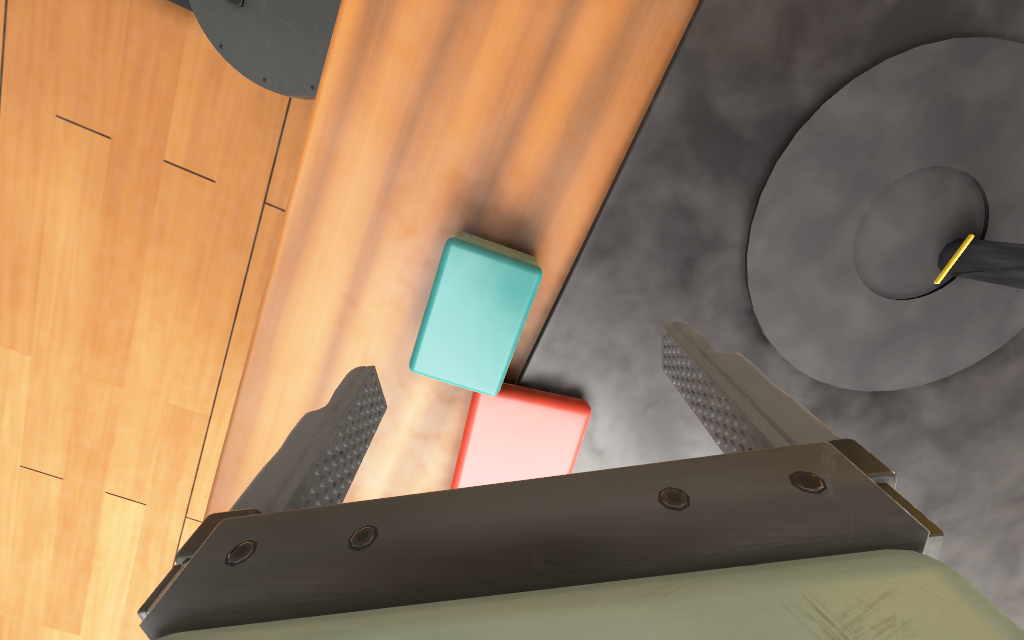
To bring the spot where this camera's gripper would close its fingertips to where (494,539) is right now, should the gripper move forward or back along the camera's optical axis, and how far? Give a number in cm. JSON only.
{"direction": "back", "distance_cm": 9.9}

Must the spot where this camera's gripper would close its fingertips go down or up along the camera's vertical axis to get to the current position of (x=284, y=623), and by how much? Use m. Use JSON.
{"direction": "down", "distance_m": 0.023}

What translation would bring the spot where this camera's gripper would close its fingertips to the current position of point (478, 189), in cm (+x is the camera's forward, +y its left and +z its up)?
(15.0, 2.8, 11.7)

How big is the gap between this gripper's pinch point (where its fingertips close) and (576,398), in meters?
0.198

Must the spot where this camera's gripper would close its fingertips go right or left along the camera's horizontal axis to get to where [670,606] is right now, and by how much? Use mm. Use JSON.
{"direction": "right", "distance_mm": 16}

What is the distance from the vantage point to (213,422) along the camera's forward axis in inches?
54.75

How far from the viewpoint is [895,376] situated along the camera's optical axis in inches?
13.67

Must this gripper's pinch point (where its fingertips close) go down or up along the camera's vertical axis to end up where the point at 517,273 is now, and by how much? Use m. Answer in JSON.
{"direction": "up", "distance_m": 0.050}

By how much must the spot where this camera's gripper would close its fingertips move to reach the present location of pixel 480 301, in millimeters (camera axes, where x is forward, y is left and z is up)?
(121, 24, 31)

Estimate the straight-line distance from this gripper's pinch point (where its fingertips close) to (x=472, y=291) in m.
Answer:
0.128

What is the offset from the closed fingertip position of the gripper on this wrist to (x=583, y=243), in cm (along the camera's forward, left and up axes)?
(15.5, -5.2, 7.7)

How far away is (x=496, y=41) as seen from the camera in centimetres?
28.4

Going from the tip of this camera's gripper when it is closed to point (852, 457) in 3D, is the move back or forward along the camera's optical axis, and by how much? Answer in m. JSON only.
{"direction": "back", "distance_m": 0.081}

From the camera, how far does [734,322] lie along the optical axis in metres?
0.336

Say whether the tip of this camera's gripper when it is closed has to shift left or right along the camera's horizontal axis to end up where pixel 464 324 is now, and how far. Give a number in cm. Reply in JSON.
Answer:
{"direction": "left", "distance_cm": 3.6}

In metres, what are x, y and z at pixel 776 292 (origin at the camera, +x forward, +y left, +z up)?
(0.324, -0.207, 0.022)

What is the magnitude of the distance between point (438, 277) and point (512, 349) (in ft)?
0.238

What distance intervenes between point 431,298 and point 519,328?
0.064m

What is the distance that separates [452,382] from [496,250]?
0.101 metres

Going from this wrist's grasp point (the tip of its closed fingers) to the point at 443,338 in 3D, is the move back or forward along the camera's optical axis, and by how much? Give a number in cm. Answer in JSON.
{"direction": "forward", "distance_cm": 12.9}
